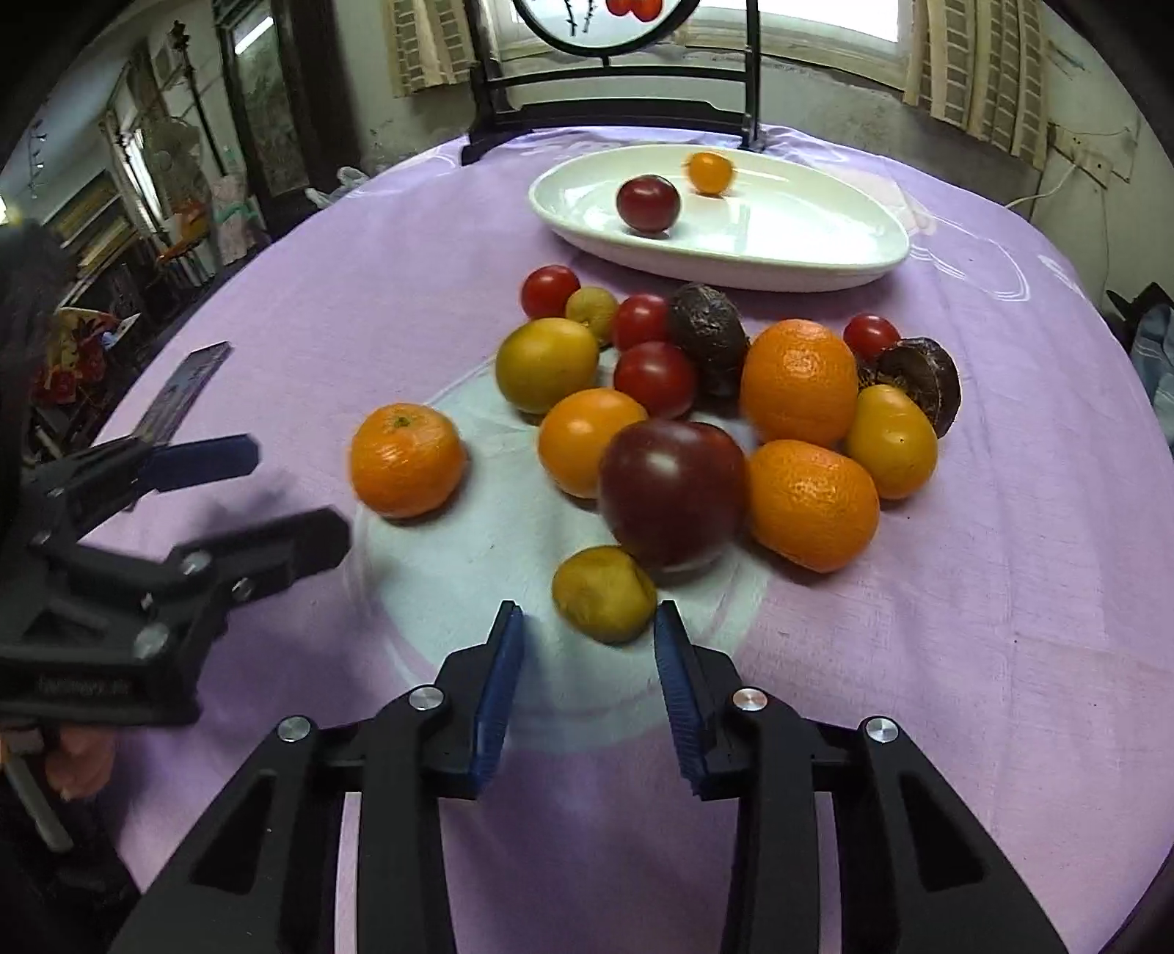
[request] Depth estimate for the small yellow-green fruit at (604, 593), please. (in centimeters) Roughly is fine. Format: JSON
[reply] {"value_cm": 11}
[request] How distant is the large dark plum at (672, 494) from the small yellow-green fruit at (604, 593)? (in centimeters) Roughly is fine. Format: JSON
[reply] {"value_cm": 3}
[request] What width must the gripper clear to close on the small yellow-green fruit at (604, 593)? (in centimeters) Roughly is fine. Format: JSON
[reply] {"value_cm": 3}
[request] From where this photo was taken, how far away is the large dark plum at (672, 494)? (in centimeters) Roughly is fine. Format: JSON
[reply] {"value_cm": 11}
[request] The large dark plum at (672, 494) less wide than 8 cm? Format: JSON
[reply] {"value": true}
